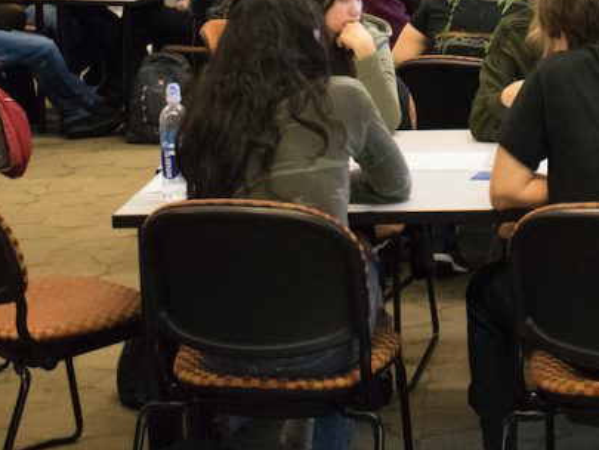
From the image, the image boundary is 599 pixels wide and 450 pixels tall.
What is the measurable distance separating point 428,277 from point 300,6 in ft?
4.86

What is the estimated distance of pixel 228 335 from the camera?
297cm

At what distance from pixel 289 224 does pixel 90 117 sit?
18.5 ft

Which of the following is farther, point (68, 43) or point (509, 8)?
point (68, 43)

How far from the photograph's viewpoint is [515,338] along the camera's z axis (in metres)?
2.98

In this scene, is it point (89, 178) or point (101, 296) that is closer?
point (101, 296)

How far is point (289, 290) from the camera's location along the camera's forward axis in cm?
290

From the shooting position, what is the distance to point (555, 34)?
317cm

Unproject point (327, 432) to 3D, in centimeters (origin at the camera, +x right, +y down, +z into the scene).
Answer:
(6, 44, 339)

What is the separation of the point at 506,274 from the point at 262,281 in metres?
0.64

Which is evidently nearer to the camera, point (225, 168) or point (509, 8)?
point (225, 168)

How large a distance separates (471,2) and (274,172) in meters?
2.27

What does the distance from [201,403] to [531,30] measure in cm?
142

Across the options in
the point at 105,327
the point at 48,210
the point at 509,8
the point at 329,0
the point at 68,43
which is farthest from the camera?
the point at 68,43

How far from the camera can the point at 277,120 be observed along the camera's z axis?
10.2 ft

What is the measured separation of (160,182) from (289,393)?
74 centimetres

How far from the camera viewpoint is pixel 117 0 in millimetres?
8196

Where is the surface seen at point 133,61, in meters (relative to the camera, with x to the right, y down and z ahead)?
(-0.88, -0.87, 8.47)

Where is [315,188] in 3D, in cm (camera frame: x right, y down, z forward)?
(3, -7, 311)

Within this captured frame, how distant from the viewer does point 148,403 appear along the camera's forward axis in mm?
3100

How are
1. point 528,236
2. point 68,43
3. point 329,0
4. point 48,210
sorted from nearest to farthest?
point 528,236
point 329,0
point 48,210
point 68,43

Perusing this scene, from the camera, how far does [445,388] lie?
4.19 m

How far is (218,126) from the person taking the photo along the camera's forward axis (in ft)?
10.1
